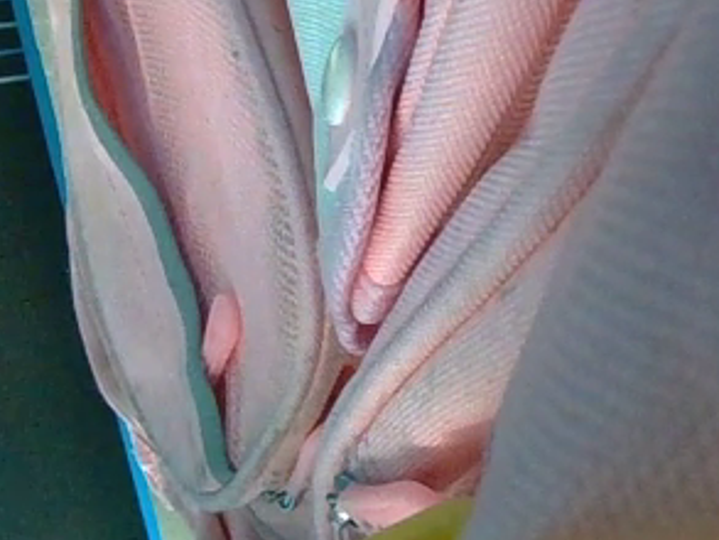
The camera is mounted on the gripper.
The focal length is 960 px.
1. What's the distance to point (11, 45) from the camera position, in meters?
0.689 meters
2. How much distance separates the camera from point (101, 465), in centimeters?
72.0 centimeters
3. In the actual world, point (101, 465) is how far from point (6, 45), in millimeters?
299 millimeters
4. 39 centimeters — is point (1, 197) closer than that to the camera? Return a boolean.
false
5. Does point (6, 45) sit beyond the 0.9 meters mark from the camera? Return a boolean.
false
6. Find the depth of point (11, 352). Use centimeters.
69.0 centimeters
